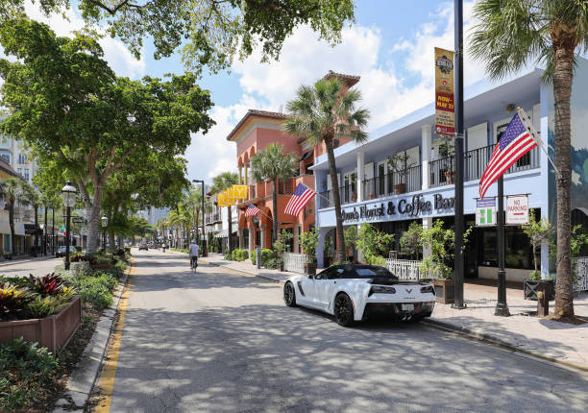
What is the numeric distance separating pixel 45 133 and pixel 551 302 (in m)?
19.2

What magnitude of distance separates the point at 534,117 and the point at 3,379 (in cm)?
1592

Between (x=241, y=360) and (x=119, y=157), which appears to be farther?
(x=119, y=157)

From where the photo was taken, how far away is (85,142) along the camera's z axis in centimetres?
1591

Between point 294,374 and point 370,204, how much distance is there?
15520 millimetres

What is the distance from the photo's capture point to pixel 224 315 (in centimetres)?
973

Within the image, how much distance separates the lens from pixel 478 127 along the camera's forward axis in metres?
16.3

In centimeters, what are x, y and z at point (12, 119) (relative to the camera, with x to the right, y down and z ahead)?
(-1134, -350, 1602)

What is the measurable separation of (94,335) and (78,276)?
691cm

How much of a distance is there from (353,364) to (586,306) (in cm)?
815

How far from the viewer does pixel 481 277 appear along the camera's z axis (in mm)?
18422

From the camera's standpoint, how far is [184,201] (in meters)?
67.7

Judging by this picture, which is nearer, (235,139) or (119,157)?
(119,157)

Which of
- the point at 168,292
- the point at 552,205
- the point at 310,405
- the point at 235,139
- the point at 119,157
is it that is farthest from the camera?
the point at 235,139

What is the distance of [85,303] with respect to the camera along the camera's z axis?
930 centimetres

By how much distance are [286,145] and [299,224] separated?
305 inches

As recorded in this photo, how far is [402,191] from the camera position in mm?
18797

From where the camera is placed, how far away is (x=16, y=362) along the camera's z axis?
173 inches

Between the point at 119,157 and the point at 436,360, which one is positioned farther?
the point at 119,157

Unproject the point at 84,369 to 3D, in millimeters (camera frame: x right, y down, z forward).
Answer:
(-2828, 2194, 5363)

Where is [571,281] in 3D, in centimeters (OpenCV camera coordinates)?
(598, 163, 859)

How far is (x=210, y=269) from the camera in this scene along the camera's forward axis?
27297 millimetres

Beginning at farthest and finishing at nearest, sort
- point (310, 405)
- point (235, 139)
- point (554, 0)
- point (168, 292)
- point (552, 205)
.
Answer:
point (235, 139), point (168, 292), point (552, 205), point (554, 0), point (310, 405)
